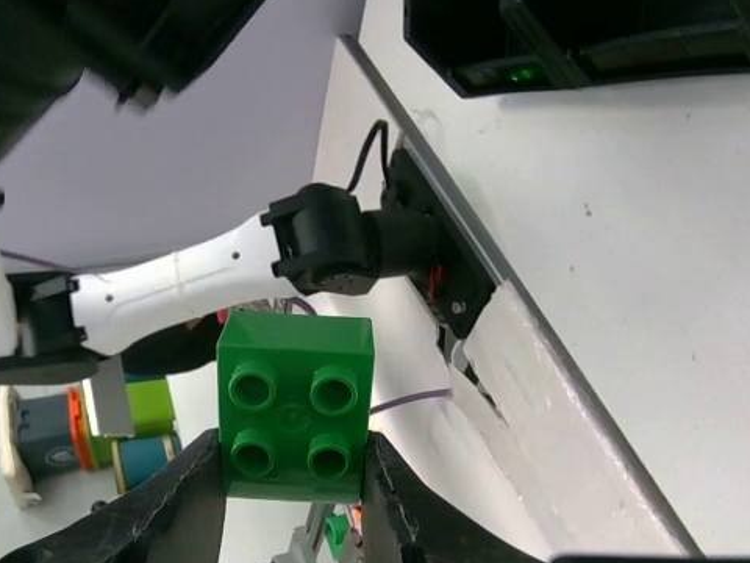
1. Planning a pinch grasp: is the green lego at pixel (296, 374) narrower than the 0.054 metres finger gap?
Yes.
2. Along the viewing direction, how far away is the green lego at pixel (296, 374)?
0.129 metres.
